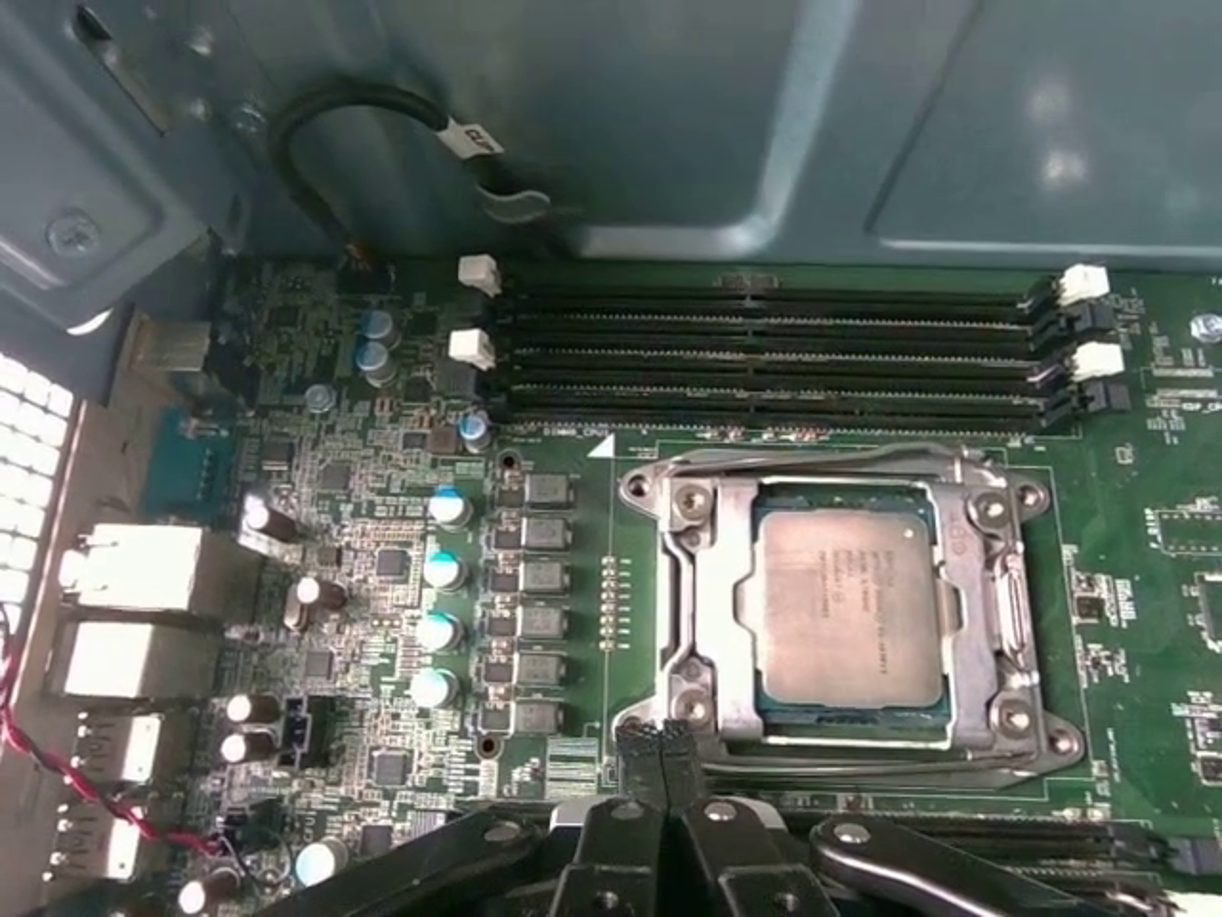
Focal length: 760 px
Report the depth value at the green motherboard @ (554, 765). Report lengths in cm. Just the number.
16.6
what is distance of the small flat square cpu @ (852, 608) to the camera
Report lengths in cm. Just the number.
16.7
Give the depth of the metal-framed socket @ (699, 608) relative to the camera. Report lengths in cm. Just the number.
17.0
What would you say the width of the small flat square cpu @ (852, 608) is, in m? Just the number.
0.044
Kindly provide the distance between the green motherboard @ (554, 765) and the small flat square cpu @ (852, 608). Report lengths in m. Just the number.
0.074
